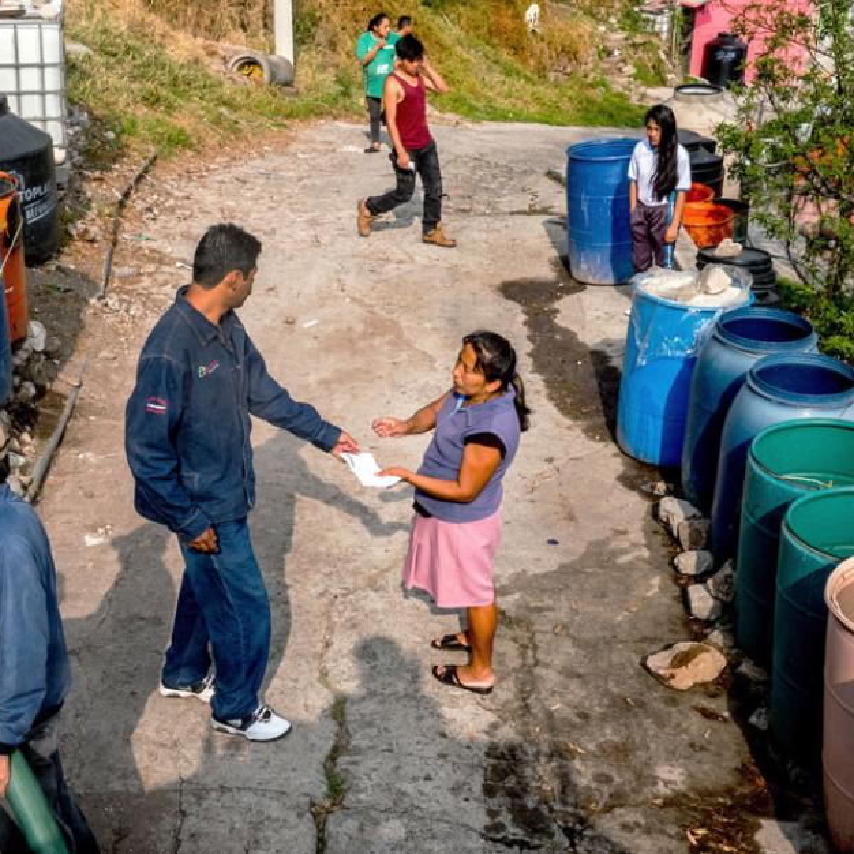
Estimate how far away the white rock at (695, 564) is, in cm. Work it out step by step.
Endpoints: (673, 564), (713, 561)
Physical size ≈ 19.4 cm
Size in pixels = √((713 − 673)² + (564 − 561)²) = 40 px
Focal length ≈ 1210 px
Depth = focal length × physical size ÷ size in pixels = 1210 × 19.4 ÷ 40 = 586.9 cm
